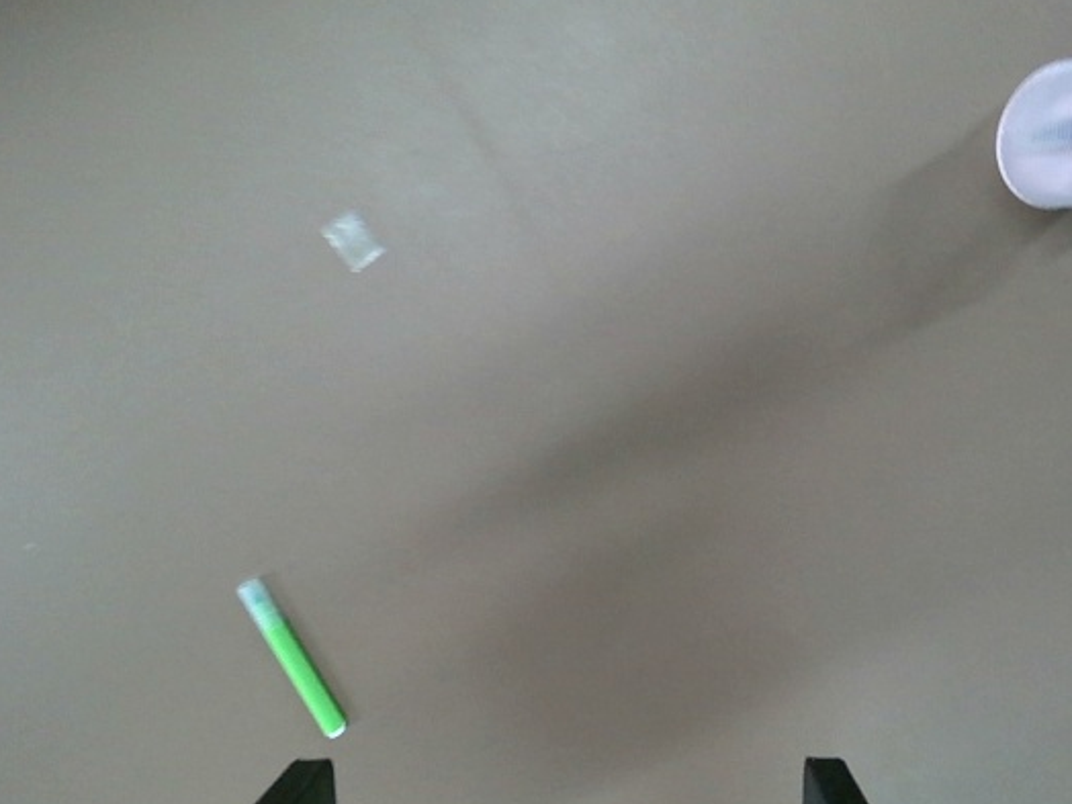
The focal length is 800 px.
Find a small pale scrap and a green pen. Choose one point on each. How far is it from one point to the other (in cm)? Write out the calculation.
Small pale scrap: pixel (352, 242), depth ≈ 46.8 cm
Green pen: pixel (293, 659), depth ≈ 55.2 cm
Difference in the image plane ≈ 27.6 cm
Depth difference = 55.2 - 46.8 = 8.4 cm
Straight-line distance = √(difference in the image plane² + depth difference²) = √(27.6² + 8.4²) = 28.8 cm
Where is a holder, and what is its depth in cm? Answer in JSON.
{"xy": [1066, 127], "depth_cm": 40.4}
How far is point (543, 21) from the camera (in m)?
0.435
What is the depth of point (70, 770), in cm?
58.0
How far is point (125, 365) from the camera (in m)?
0.484
